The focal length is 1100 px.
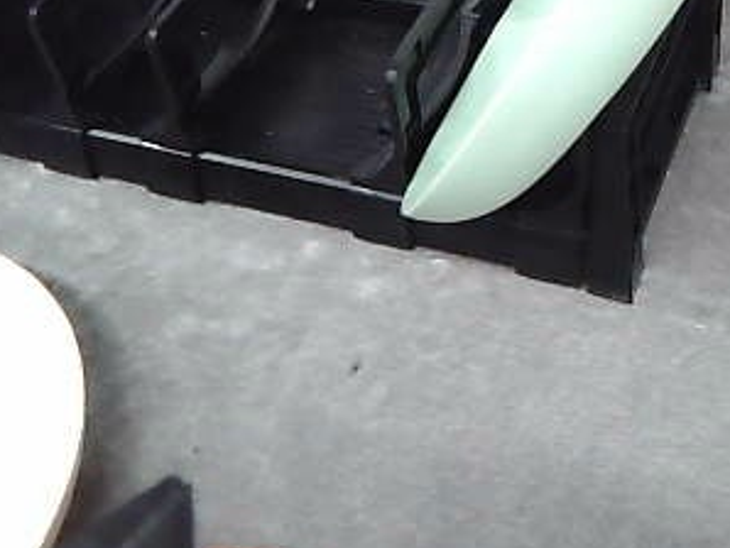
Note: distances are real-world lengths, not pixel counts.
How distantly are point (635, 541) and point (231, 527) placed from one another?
119 mm

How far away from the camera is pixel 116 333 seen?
1.299 ft

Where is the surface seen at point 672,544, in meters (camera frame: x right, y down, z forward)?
(0.086, 0.076, 0.304)

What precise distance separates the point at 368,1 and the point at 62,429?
21.4 centimetres

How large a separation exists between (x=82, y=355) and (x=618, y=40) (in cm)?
22.3

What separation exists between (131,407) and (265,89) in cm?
14.8

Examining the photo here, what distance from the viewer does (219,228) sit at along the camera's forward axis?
41.7 cm

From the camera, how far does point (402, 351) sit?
1.197 ft

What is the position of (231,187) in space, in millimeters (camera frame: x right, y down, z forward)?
(-49, -32, 416)

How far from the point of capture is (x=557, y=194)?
356 mm

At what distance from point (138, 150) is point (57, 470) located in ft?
0.43

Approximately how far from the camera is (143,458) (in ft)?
1.19

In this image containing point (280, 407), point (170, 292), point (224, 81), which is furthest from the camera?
point (224, 81)

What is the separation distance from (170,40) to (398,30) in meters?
0.12

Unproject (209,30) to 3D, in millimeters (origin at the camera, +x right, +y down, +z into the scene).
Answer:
(-64, -101, 464)

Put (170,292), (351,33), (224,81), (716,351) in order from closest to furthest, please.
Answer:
(716,351), (170,292), (224,81), (351,33)

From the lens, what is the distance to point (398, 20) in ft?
1.50

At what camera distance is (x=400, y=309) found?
37.5 cm

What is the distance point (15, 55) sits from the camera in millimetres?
495

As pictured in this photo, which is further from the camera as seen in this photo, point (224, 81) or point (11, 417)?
point (224, 81)

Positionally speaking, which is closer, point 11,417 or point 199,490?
point 199,490

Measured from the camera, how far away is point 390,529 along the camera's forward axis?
32.6 cm

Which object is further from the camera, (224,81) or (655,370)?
(224,81)
